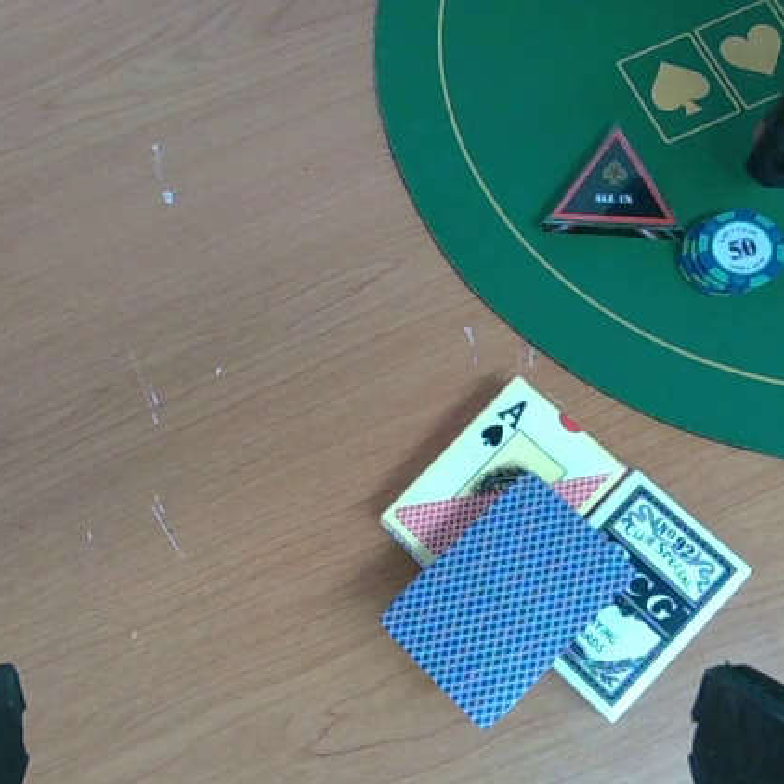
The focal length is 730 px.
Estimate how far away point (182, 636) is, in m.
0.345
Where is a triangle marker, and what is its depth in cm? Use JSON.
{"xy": [614, 199], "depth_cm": 35.9}
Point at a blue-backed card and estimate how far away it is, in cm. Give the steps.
Position in the image: (491, 614)
Edge pixels: (431, 675), (586, 520)
Apparent size = √((586 − 431)² + (675 − 520)²) = 219 px
Physical size ≈ 9.1 cm
Distance = focal length × physical size / apparent size = 730 × 9.1 / 219 = 30.3 cm
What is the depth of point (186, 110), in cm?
40.9
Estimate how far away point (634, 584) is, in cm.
31.0
